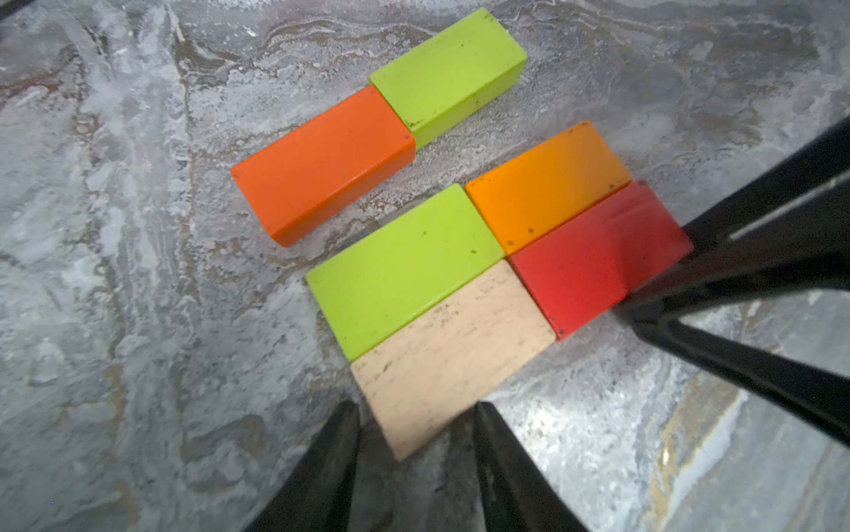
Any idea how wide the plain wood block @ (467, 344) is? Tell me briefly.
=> roughly 28 mm
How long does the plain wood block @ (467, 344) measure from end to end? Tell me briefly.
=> Somewhere around 57 mm.
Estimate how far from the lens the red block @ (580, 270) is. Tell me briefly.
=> Roughly 93 mm from the viewpoint.
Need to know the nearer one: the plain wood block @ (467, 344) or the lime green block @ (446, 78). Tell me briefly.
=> The plain wood block is closest.
